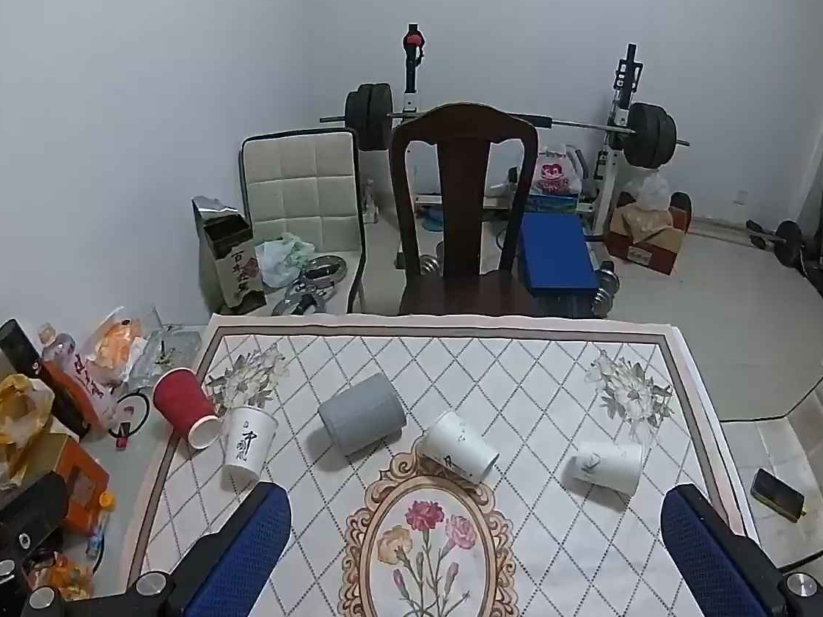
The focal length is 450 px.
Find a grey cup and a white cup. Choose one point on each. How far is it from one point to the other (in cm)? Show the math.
Grey cup: pixel (361, 423), depth ~ 58.9 cm
White cup: pixel (461, 447), depth ~ 58.0 cm
Offset across the image ~ 13.6 cm
Depth offset = 58.9 - 58.0 = 0.9 cm
Distance = sqrt(offset across the image**2 + depth offset**2) = sqrt(13.6**2 + 0.9**2) = 13.6 cm
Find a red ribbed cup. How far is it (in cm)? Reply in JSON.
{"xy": [185, 407], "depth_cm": 58.0}
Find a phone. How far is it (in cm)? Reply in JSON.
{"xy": [777, 495], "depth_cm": 91.0}
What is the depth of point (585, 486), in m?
0.611
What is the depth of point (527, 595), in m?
0.504
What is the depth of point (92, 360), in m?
0.633
